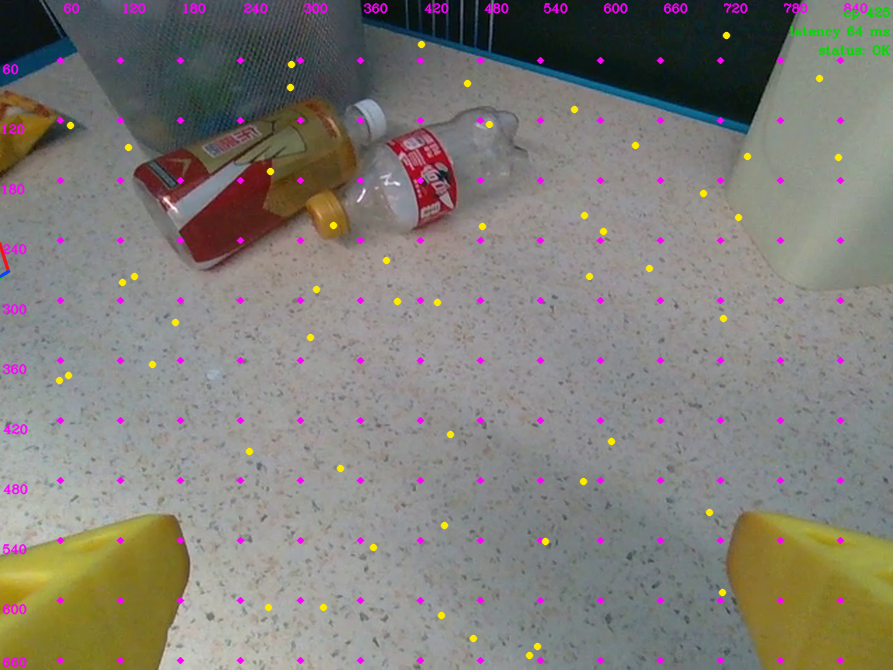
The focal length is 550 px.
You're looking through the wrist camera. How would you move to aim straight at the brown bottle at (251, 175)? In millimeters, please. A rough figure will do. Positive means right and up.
[-132, 12]
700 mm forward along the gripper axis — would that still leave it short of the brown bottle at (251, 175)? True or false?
false
